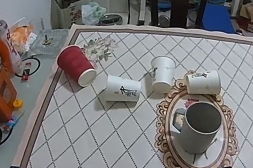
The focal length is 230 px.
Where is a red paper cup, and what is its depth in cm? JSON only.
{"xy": [77, 65], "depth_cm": 63.4}
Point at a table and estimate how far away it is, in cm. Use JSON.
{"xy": [103, 165], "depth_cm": 50.8}
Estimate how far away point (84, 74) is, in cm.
62.8
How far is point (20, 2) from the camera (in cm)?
88.6
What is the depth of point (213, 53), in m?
0.741
